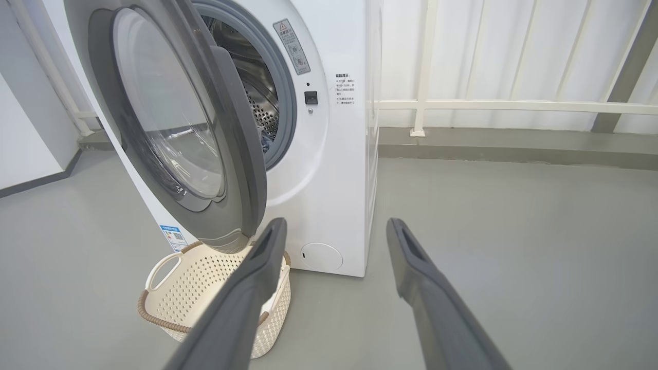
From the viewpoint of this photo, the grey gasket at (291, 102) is 42.0 centimetres away.
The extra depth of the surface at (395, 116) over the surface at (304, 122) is 75.6 centimetres.
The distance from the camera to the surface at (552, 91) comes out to 101.3 centimetres.
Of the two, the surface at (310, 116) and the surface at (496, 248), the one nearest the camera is the surface at (310, 116).
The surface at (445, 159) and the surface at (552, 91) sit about 51.0 centimetres from each other.
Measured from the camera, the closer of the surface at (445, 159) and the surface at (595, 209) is the surface at (595, 209).
